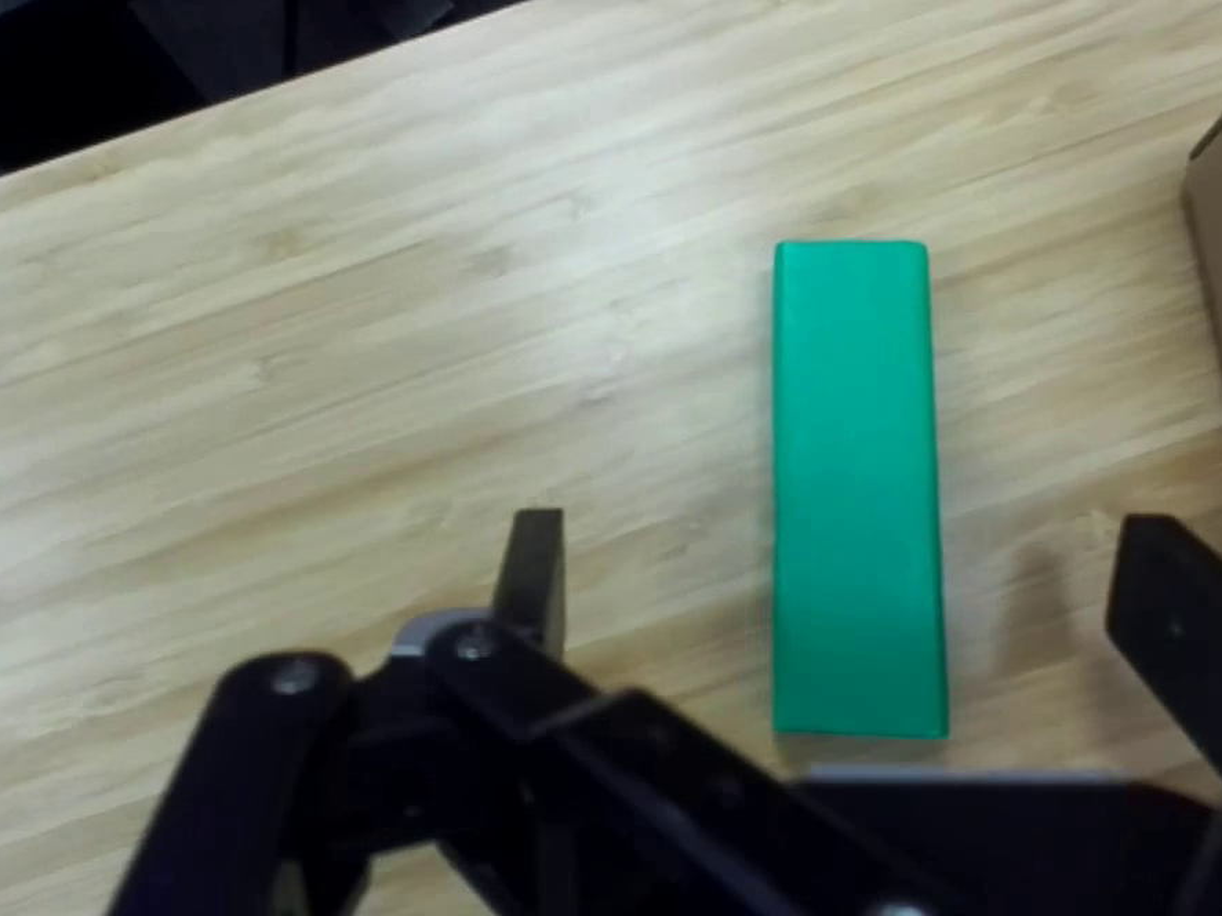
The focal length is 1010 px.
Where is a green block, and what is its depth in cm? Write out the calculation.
Position in the image: (855, 417)
Opposite edges: (860, 242), (860, 734)
Size in the image = 734 - 242 = 492 px
True size ≈ 8.9 cm
Depth = focal length × true size / size in the image = 1010 × 8.9 / 492 = 18.3 cm
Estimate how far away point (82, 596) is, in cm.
20.2
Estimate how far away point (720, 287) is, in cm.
20.9
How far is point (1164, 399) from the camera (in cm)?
19.7
